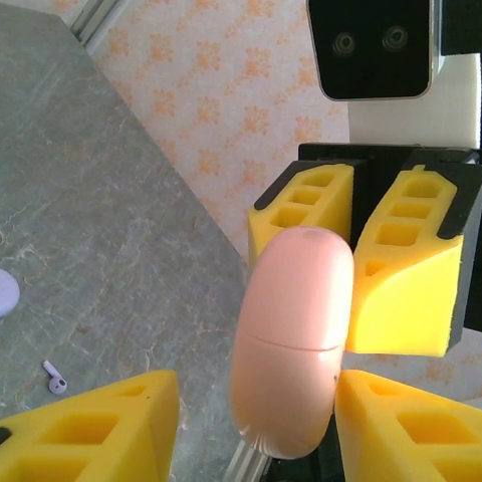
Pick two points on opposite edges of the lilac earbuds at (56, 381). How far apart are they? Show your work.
True size ~ 2.8 cm
Opposite edges: (51, 365), (60, 394)
Size in pixels = sqrt((60 - 51)**2 + (394 - 365)**2) = 30 px
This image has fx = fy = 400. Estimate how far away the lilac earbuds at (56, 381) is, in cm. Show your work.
Distance = focal length * true size / size in pixels = 400 * 2.8 / 30 = 37.3 cm
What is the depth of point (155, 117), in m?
0.765
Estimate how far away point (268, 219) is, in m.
0.126
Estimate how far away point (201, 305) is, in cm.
57.5
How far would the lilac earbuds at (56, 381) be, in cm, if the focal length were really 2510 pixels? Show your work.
Distance = focal length * true size / size in pixels = 2510 * 2.8 / 30 = 234.3 cm
